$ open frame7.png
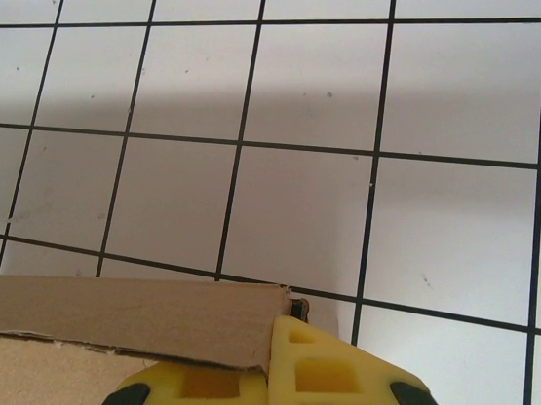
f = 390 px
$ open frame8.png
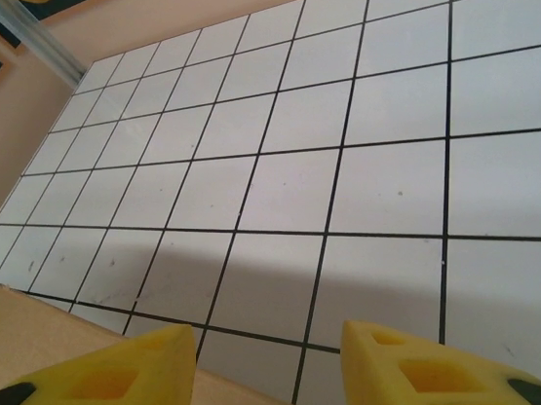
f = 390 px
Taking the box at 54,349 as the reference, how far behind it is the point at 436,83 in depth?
Something like 19.1 cm.
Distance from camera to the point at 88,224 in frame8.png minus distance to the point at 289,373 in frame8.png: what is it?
About 21.7 cm.
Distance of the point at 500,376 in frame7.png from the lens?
Roughly 23.1 cm from the viewpoint.
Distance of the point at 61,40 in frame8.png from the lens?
That's 79.4 cm.
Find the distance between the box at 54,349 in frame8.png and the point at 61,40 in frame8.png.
Just about 79.9 cm.
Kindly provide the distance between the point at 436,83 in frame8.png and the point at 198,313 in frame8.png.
Around 33.0 cm, point to point.
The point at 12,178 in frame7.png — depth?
33.4 cm.
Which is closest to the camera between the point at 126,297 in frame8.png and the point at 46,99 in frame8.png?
The point at 126,297 in frame8.png is nearer the lens.
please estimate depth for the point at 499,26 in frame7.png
Roughly 26.3 cm from the viewpoint.
